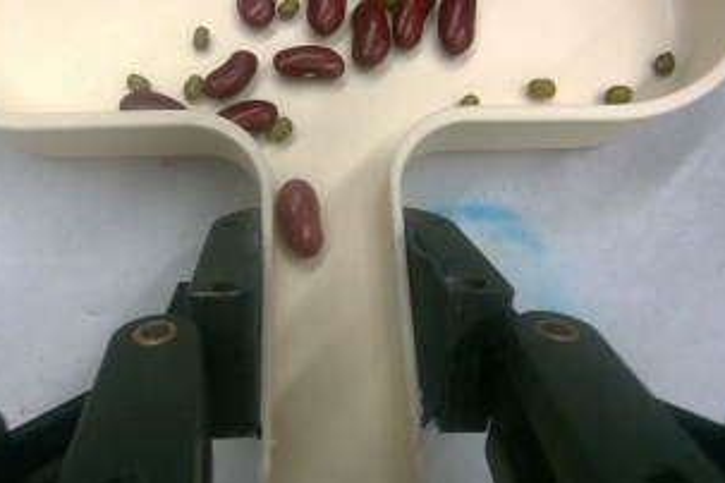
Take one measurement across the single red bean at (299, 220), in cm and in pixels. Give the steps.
True size ≈ 1.4 cm
Edges: (299, 180), (299, 254)
Size in pixels = 254 − 180 = 74 px
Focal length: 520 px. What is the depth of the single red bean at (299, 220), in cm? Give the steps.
Distance from the camera = focal length × true size / size in pixels = 520 × 1.4 / 74 = 9.8 cm
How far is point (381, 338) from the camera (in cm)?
9.9
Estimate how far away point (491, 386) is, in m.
0.07
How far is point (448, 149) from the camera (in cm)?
10.3
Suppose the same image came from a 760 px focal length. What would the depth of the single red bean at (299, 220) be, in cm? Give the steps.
Distance from the camera = focal length × true size / size in pixels = 760 × 1.4 / 74 = 14.4 cm
